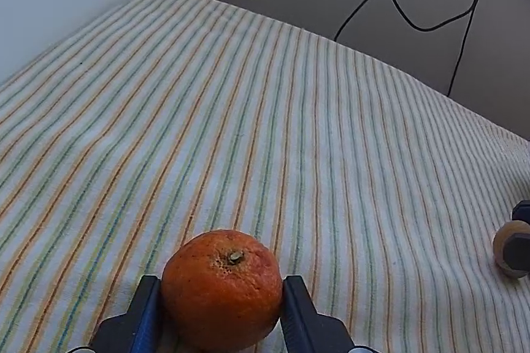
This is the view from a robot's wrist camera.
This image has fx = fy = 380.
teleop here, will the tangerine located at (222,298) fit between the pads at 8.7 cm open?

Yes.

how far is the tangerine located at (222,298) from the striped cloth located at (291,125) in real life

14.3 cm.

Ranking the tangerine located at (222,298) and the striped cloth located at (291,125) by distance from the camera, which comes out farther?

The striped cloth.

